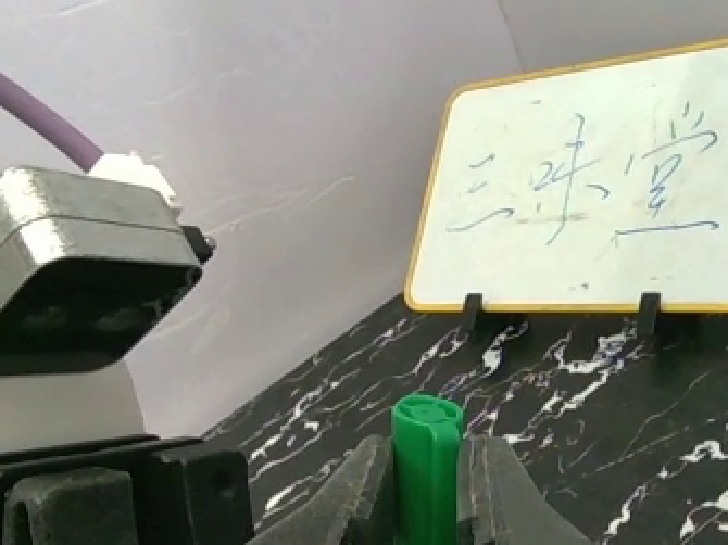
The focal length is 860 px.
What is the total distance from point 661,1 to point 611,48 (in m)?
0.075

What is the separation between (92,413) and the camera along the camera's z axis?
0.670 feet

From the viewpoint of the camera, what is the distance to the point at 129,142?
2.305 ft

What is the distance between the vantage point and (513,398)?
0.590 meters

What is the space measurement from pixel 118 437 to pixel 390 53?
0.633 metres

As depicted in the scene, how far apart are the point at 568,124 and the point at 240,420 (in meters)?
0.363

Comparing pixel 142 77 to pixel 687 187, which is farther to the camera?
pixel 142 77

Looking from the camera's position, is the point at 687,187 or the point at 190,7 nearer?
the point at 687,187

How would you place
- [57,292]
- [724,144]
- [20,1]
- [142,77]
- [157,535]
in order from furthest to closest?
[142,77], [20,1], [724,144], [157,535], [57,292]

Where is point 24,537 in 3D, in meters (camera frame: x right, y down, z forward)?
(-0.064, 0.051, 0.167)

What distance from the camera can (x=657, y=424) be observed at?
504mm

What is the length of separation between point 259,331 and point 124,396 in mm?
571

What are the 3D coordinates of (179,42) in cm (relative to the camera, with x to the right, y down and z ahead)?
(-14.1, -17.7, 70.6)

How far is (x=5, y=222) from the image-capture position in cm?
16.6

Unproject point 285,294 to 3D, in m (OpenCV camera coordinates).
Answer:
(-0.069, 0.021, 0.786)

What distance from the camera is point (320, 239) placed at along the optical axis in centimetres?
79.3

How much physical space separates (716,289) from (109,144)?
464mm

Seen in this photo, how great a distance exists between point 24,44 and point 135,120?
0.294 ft

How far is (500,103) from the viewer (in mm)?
730

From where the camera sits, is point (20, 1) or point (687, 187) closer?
point (687, 187)

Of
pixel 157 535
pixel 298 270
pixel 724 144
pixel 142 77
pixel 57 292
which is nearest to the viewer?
pixel 57 292

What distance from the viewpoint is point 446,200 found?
72.8 centimetres

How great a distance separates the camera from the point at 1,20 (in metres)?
0.650
